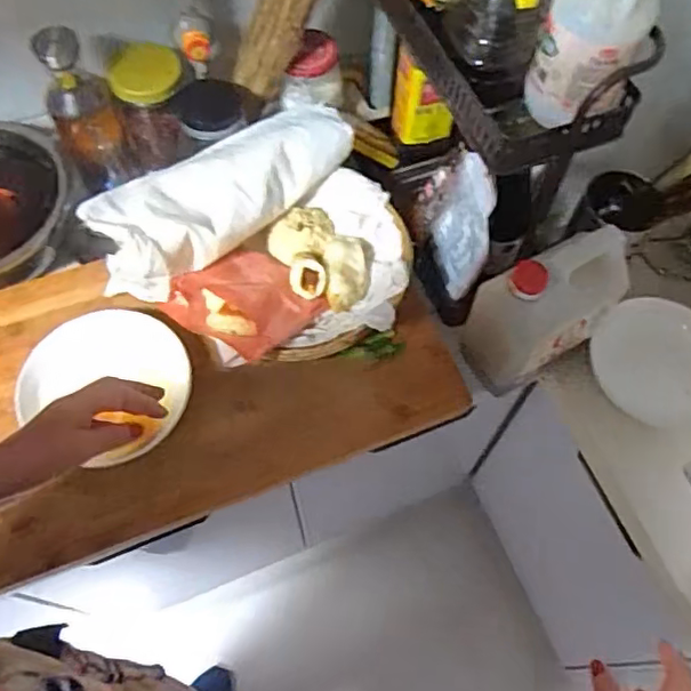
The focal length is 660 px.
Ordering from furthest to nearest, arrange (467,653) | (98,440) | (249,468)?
1. (467,653)
2. (249,468)
3. (98,440)

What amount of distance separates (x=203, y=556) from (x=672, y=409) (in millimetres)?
1033

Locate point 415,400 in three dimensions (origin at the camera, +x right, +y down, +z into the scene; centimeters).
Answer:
(8.3, 6.5, 77.9)

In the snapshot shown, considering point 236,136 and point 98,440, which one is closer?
point 98,440

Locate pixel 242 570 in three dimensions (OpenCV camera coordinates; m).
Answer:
(-0.222, 0.489, 1.443)

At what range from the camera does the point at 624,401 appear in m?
0.865

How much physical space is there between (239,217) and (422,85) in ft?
1.049

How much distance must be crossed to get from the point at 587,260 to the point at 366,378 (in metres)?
0.285

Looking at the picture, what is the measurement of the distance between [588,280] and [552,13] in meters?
0.275

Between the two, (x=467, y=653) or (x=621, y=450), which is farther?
(x=467, y=653)

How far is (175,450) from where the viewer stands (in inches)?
29.60

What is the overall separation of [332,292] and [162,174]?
0.825 ft

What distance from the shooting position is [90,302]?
82.5 cm

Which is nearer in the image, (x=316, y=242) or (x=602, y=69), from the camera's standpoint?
(x=602, y=69)

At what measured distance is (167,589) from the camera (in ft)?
4.608

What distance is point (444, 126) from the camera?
946 millimetres

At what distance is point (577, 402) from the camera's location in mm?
875

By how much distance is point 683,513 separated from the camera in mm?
811

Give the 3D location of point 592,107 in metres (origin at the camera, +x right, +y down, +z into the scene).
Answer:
(0.228, -0.220, 0.600)

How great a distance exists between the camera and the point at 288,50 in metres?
0.838

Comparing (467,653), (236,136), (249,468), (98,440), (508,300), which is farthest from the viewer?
(467,653)

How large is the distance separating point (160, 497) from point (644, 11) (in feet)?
2.179

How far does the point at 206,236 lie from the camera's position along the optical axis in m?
0.738
